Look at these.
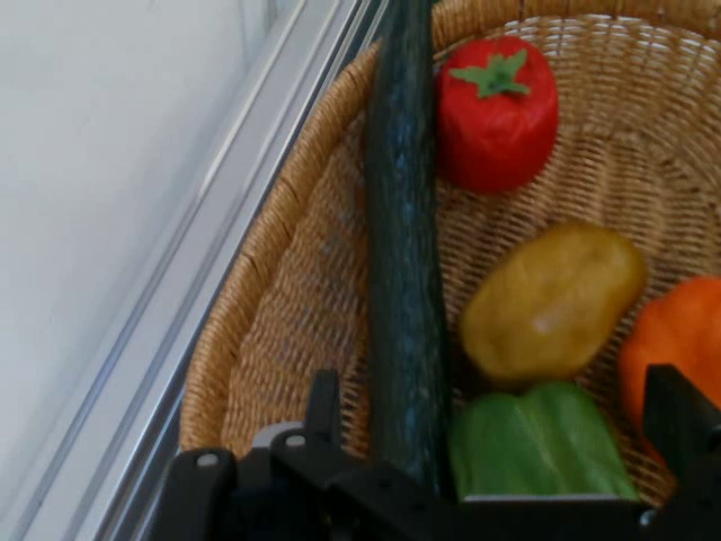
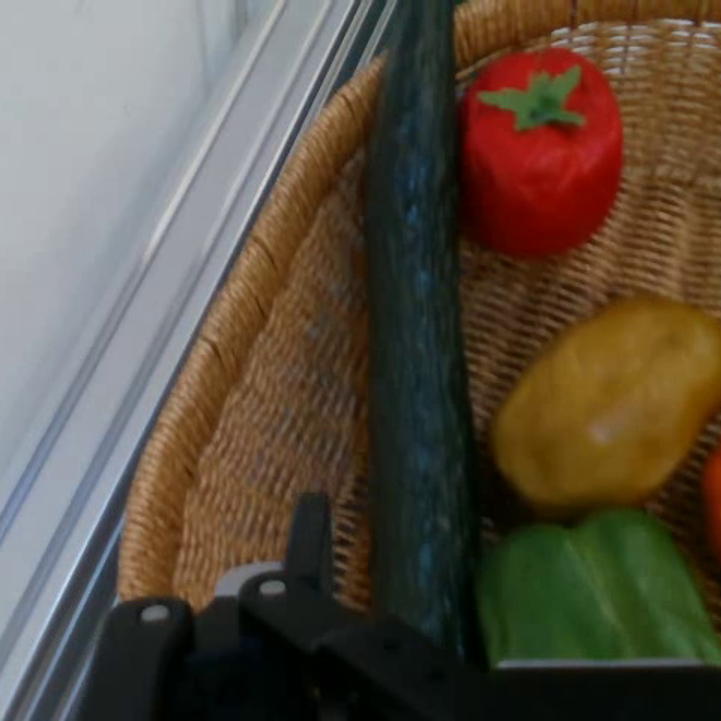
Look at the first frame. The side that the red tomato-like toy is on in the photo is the right.
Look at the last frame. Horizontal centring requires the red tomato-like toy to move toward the left.
